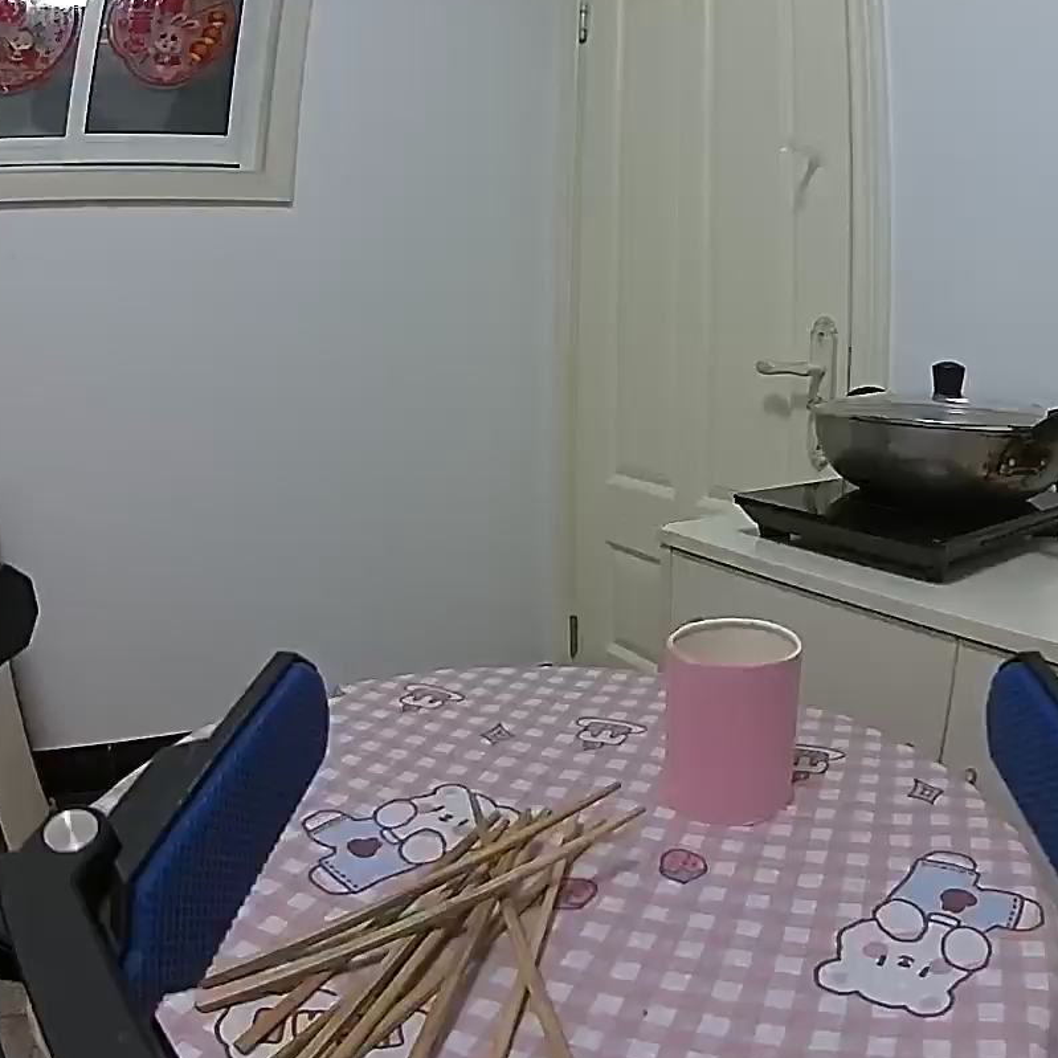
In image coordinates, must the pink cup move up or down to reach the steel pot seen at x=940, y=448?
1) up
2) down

1

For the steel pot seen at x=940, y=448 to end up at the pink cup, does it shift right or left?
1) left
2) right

1

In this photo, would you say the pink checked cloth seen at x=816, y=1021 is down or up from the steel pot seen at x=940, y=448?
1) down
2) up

1

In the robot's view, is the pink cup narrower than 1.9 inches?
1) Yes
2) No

2

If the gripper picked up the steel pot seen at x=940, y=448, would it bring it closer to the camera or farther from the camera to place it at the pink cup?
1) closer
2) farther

1

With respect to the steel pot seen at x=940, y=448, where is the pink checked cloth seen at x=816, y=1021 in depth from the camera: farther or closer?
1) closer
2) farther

1

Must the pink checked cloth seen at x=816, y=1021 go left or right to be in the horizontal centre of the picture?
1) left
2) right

1

